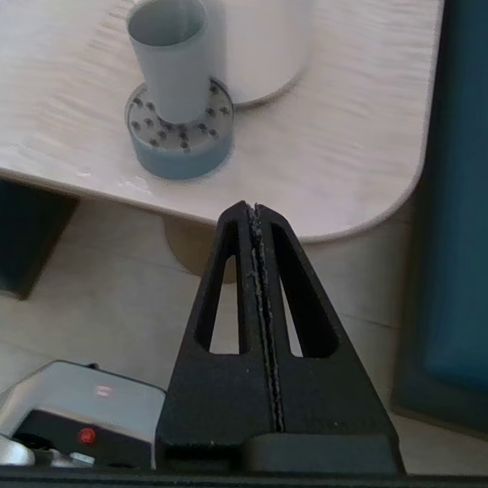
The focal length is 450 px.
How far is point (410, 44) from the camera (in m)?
0.594
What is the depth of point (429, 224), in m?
0.844
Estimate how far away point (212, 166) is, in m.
0.510
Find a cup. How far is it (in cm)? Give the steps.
Position in the image: (169, 18)
Edges: (137, 60), (208, 55)
Size in the image = √((208 - 137)² + (60 - 55)²) = 71 px
True size ≈ 6.7 cm
Depth = focal length · true size / size in the image = 450 · 6.7 / 71 = 42.5 cm
